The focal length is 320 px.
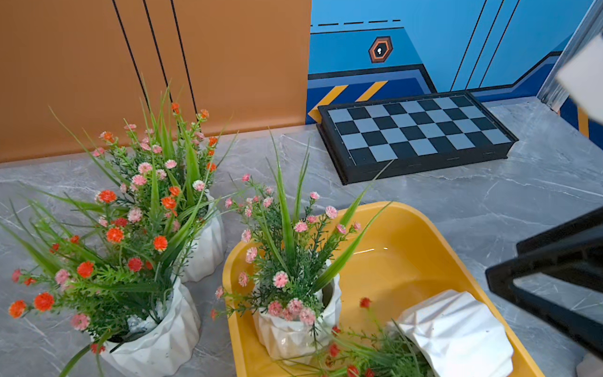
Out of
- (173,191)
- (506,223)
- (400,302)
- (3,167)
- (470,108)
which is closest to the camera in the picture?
(173,191)

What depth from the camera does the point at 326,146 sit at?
0.575 m

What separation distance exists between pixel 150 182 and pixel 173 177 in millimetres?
27

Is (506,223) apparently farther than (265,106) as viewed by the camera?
No

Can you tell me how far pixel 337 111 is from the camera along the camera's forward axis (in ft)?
1.915

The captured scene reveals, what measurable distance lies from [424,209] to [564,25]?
20.53 inches

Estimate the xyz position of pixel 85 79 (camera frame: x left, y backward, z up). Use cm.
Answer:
(32.2, -49.4, 15.0)

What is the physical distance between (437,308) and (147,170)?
277mm

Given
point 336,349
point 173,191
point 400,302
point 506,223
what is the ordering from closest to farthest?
point 173,191, point 336,349, point 400,302, point 506,223

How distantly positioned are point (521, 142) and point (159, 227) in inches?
25.92

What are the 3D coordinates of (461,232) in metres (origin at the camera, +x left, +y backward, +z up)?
(-0.235, -0.458, -0.061)

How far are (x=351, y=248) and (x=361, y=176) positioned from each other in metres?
0.251

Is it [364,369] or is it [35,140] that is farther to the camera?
[35,140]

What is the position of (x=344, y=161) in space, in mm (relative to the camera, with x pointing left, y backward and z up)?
(-66, -494, 38)

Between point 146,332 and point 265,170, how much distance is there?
30.1cm

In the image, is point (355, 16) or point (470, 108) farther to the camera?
point (470, 108)

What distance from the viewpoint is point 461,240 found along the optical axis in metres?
0.447

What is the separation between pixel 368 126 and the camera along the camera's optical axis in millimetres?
558

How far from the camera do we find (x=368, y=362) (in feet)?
0.853

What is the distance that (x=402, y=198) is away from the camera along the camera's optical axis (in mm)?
498

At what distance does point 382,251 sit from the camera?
0.415 m

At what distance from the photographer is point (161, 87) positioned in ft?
1.748

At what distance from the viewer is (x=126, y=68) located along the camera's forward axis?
0.501 meters
